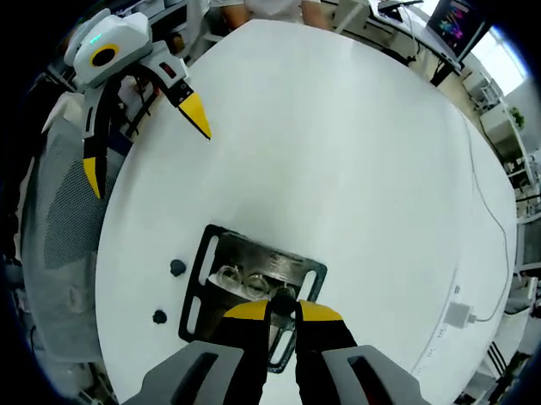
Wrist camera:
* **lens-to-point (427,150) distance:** 213 mm
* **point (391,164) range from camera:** 205 mm
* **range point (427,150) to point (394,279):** 220 mm
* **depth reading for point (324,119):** 217 mm
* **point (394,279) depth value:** 175 mm
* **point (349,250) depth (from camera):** 184 mm
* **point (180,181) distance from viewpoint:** 200 mm
